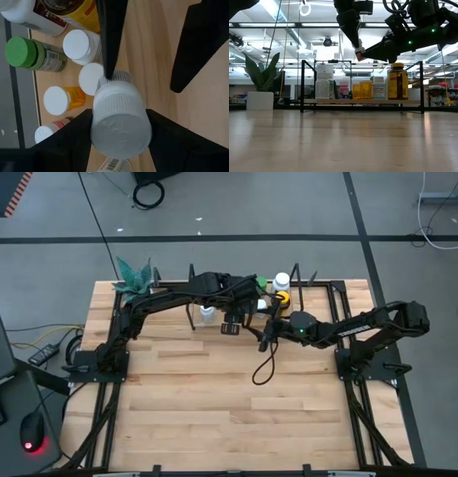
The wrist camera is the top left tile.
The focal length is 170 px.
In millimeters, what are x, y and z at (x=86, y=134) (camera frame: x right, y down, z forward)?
(-14, 24, 82)

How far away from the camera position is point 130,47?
32.3 centimetres

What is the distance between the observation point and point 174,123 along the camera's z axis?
85 mm

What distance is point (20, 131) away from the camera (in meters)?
1.497

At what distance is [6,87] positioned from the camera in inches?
60.44

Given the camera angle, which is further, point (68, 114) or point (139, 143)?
point (68, 114)

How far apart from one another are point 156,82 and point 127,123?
238 millimetres

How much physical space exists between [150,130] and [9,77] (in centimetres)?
176.5

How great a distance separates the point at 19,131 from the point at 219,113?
1.664 metres

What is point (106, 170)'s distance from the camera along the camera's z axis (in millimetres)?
235

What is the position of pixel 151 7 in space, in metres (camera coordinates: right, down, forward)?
(0.067, -0.143, 0.311)

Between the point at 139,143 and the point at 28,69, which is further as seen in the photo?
the point at 28,69

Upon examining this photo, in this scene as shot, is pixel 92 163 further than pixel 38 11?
Yes

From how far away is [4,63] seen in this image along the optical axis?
5.044ft

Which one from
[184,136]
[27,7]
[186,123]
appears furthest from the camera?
[186,123]

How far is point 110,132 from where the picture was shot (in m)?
0.086

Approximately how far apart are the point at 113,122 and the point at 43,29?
0.248 m

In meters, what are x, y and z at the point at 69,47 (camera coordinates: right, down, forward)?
(-0.059, -0.050, 0.216)

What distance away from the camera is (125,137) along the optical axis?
8.7 centimetres

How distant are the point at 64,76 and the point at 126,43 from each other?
0.136 metres

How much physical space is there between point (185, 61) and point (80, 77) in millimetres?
144

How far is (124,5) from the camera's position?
0.096 meters

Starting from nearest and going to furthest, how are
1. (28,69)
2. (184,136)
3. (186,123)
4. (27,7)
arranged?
(184,136) < (27,7) < (28,69) < (186,123)
